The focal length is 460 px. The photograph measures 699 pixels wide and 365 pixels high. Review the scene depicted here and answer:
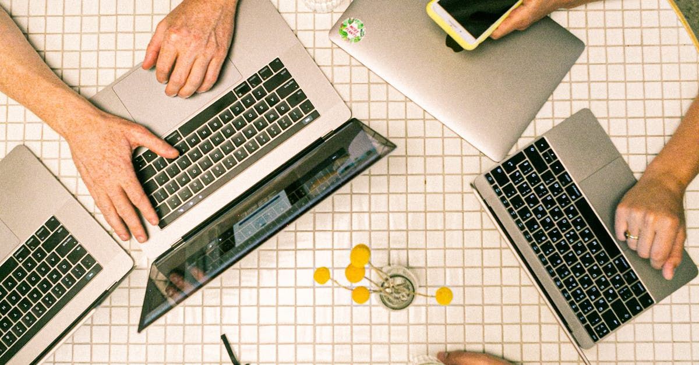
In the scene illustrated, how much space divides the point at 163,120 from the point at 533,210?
799mm

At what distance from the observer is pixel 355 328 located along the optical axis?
99 cm

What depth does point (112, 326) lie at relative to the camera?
985 mm

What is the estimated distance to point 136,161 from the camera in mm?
961

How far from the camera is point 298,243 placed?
3.27 ft

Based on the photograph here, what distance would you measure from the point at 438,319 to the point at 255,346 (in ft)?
1.31

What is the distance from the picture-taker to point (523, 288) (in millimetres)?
994

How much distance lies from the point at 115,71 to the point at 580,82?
1.04 metres

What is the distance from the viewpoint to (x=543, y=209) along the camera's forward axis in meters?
0.96

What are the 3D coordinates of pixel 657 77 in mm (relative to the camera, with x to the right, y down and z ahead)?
(690, -235, 1028)

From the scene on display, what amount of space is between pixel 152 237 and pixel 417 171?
58cm

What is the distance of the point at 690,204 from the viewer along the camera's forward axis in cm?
101

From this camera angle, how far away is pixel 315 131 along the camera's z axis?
954 millimetres

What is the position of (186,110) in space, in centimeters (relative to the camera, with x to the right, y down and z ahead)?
(-34, -15, 97)

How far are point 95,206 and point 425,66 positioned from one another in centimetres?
77

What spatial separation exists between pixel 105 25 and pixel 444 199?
0.85 meters

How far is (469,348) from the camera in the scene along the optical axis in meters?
0.99

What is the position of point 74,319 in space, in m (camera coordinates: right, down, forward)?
(-0.56, 0.28, 0.93)
